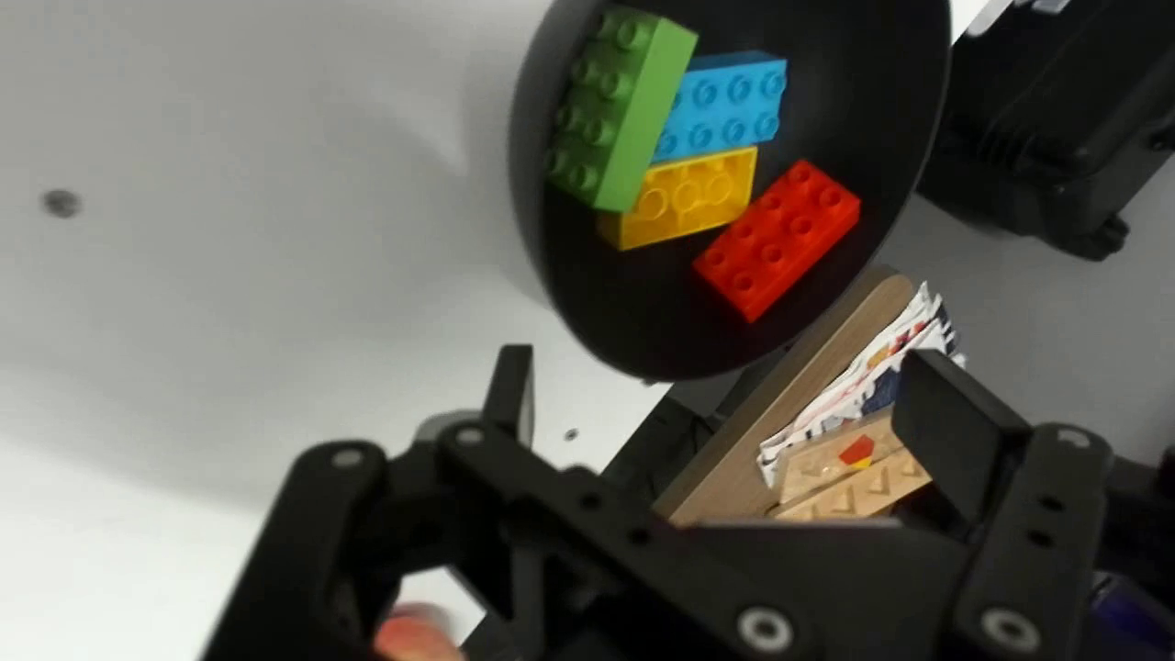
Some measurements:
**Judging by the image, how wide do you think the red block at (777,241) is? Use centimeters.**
3.6 cm wide.

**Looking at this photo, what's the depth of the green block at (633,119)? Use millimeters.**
Looks like 216 mm.

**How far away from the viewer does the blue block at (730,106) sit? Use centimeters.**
About 24.9 cm.

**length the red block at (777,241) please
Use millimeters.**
Somewhere around 64 mm.

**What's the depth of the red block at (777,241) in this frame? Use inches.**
Its depth is about 10.8 in.

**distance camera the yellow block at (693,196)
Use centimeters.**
About 26.4 cm from the camera.

